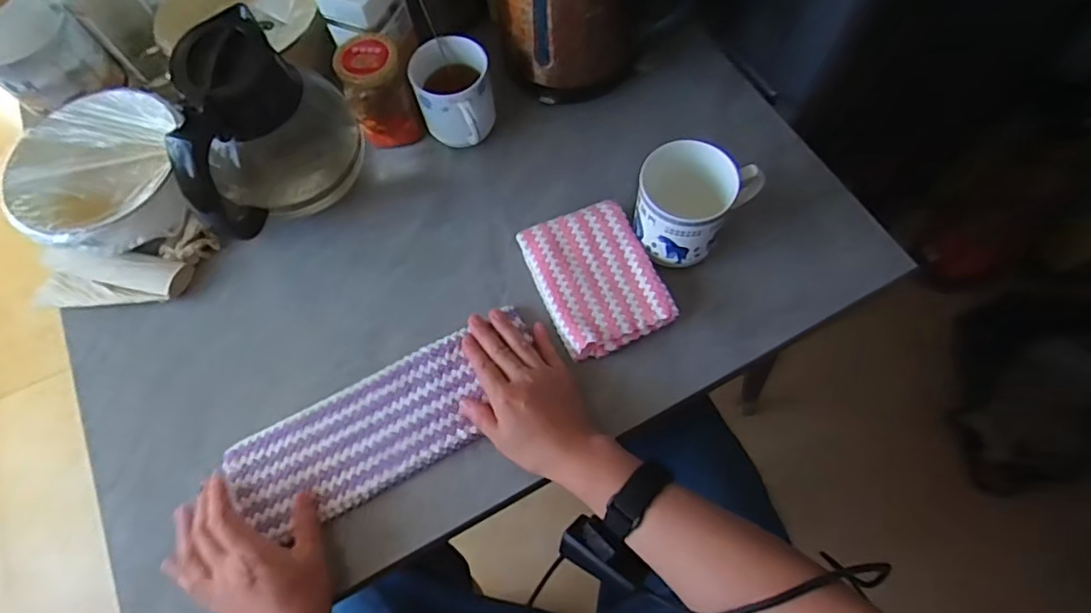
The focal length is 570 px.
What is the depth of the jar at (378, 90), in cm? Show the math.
Endpoints: (357, 36), (396, 147)
True size ≈ 12.6 cm
Apparent size = √((396 - 357)² + (147 - 36)²) = 118 px
Distance = focal length · true size / apparent size = 570 · 12.6 / 118 = 60.9 cm
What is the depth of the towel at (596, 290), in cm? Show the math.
Endpoints: (562, 215), (628, 344)
True size ≈ 14.1 cm
Apparent size = √((628 - 562)² + (344 - 215)²) = 145 px
Distance = focal length · true size / apparent size = 570 · 14.1 / 145 = 55.4 cm
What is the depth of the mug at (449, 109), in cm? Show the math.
Endpoints: (451, 35), (451, 147)
True size ≈ 12.0 cm
Apparent size = 147 - 35 = 112 px
Distance = focal length · true size / apparent size = 570 · 12.0 / 112 = 61.1 cm
